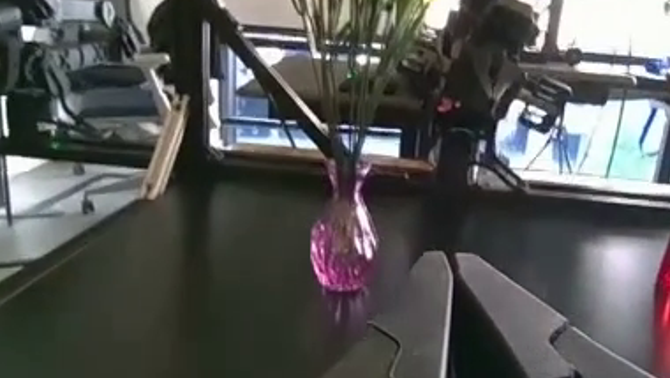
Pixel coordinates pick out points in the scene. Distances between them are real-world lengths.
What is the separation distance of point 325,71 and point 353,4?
0.07 m

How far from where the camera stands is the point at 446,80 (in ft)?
1.89

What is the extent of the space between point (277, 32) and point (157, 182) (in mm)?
2819

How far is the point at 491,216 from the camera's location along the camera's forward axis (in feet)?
2.33

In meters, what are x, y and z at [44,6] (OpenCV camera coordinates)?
(-0.381, -0.243, 0.801)

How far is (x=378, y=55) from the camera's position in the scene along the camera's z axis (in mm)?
426

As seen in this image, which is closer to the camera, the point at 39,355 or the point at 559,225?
the point at 39,355

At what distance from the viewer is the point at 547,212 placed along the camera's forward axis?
72.5 centimetres

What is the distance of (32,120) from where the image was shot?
2.796 feet

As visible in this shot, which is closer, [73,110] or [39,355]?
[39,355]

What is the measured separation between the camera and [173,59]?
778mm

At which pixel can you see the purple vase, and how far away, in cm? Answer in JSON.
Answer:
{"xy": [342, 242], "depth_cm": 49.6}

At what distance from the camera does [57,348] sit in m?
0.42

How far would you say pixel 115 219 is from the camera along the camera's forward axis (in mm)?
653

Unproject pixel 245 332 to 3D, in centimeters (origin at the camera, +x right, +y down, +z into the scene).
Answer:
(-6.5, 10.8, 44.3)

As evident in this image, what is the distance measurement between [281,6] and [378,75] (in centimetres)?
307.4

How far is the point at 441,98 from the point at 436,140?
0.588ft

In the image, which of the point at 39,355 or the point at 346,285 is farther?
the point at 346,285
